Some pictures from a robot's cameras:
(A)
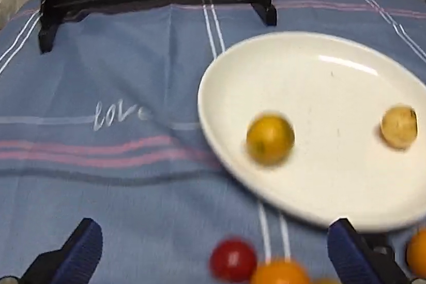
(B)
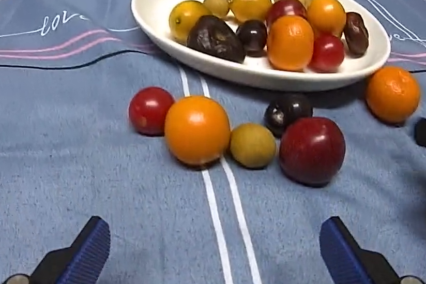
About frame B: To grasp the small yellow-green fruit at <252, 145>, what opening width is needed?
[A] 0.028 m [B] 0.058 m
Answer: A
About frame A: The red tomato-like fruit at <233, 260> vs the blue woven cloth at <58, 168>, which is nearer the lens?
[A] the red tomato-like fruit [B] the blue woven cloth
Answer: A
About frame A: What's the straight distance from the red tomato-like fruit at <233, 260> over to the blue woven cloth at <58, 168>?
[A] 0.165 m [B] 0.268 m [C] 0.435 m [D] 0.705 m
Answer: A
